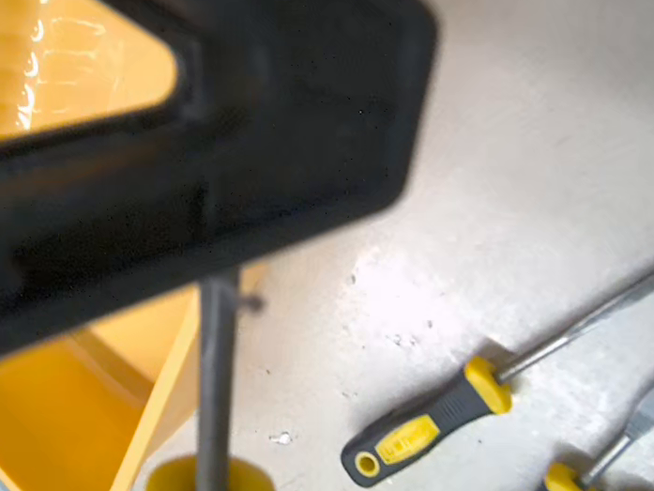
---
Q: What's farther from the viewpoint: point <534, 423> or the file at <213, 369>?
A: Point <534, 423>.
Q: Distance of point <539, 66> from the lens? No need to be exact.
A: About 0.19 meters.
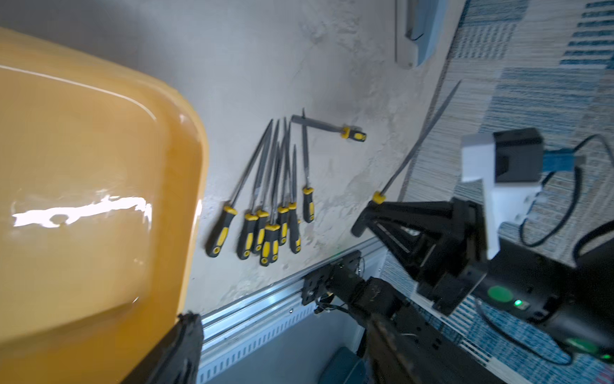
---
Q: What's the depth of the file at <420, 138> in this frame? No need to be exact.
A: About 0.66 meters.
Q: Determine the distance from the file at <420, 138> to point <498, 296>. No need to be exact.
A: About 0.51 meters.
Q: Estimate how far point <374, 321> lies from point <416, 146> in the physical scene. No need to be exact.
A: About 0.65 meters.
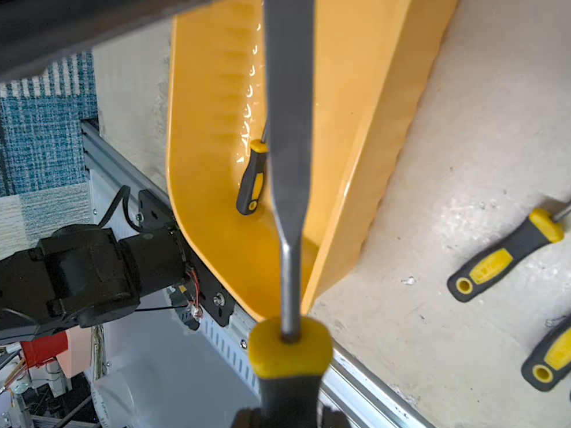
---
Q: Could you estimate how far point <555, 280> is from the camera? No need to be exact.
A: About 0.18 meters.
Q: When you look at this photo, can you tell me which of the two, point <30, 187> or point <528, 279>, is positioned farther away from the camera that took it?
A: Point <30, 187>.
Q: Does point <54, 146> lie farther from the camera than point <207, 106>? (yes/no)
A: Yes.
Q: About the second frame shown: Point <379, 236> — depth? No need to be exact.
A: About 0.27 meters.
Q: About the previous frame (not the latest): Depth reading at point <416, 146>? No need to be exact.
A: About 0.67 meters.
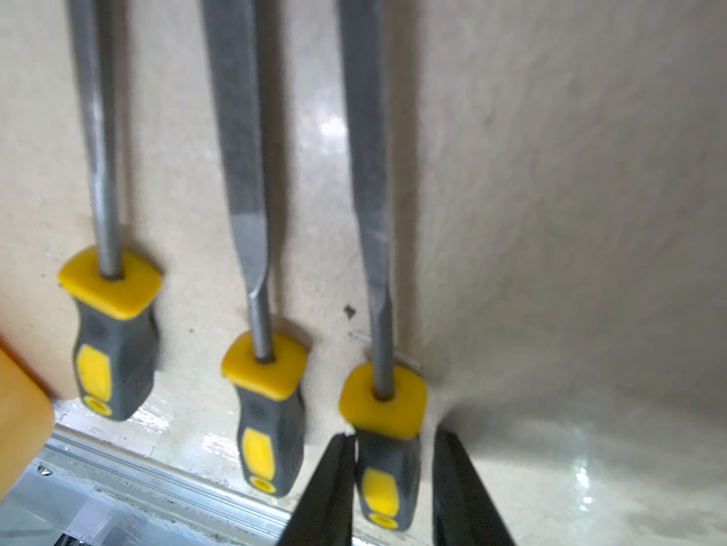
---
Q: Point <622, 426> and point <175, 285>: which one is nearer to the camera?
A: Point <622, 426>.
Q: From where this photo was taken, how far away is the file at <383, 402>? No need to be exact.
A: About 0.08 meters.
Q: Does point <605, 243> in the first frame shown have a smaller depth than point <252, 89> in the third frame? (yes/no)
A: Yes.
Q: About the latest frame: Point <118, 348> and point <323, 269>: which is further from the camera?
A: Point <118, 348>.
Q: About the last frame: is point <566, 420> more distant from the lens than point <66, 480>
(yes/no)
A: No.
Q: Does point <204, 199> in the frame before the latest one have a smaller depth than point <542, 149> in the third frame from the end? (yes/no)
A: No.
